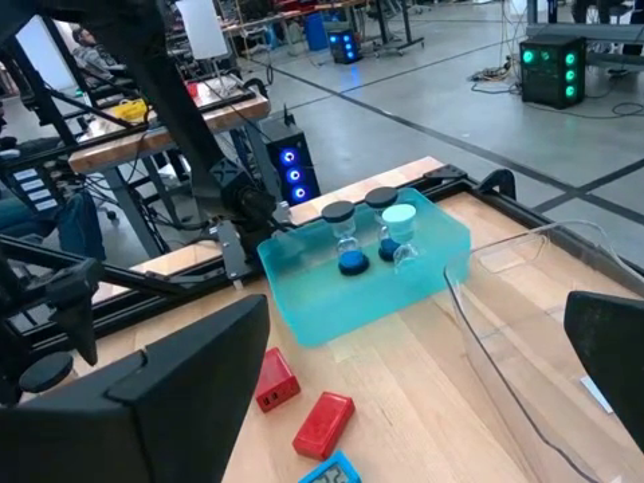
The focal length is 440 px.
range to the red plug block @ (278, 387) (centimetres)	45.5
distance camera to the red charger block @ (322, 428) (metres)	0.409
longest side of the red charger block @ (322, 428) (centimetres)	6.1
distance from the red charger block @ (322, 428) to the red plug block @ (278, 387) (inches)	2.9
